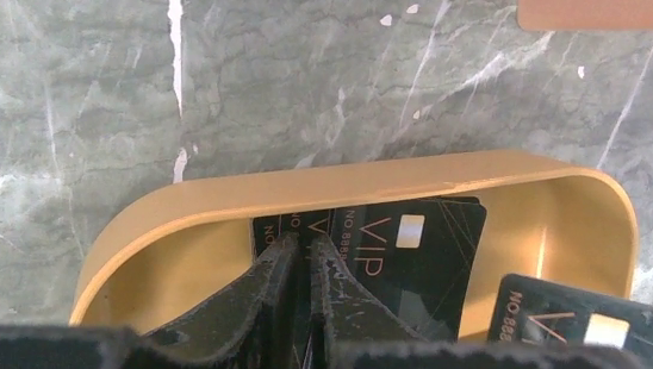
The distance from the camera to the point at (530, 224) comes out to 22cm.
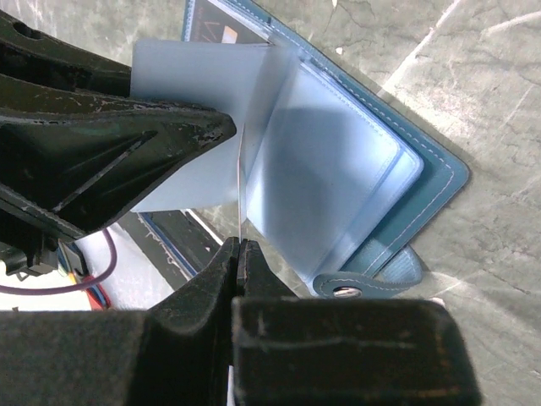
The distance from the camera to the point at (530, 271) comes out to 12cm.
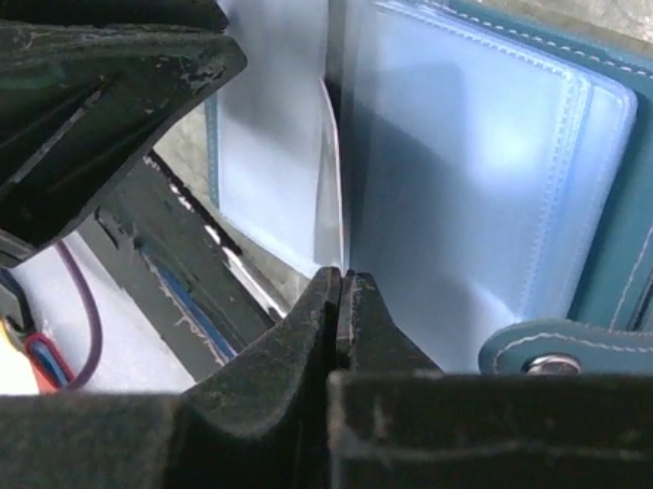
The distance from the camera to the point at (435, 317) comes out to 18cm.
